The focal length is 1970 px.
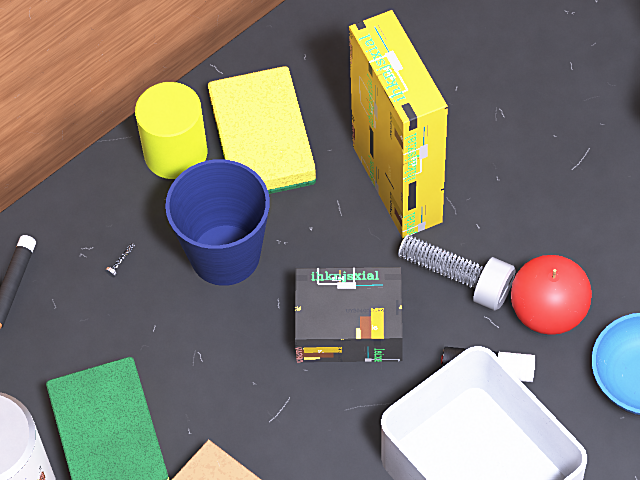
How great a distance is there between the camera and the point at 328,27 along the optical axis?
1.69 metres

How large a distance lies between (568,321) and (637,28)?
311mm

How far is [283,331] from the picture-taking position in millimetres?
1544

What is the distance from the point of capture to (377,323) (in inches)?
59.01

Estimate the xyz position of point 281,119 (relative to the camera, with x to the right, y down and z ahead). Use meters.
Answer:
(-0.032, -0.099, 1.613)

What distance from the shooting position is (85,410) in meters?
1.48

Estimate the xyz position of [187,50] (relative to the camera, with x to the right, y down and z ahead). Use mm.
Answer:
(-144, -206, 2140)

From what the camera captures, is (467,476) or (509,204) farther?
(509,204)

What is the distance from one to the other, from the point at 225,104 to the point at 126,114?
0.53 meters

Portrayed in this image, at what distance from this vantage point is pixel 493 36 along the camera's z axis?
167.8 centimetres

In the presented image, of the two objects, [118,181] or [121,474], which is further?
[118,181]

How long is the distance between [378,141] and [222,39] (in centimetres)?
67.8

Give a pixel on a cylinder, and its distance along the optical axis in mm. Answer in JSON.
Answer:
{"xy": [171, 129], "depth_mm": 1562}

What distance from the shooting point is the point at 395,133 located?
1.47m

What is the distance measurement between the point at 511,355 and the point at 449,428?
7.4 cm

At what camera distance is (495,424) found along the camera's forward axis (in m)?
1.50

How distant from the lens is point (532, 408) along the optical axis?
1445 millimetres

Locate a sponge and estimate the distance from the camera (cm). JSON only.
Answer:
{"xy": [263, 127], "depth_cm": 161.0}
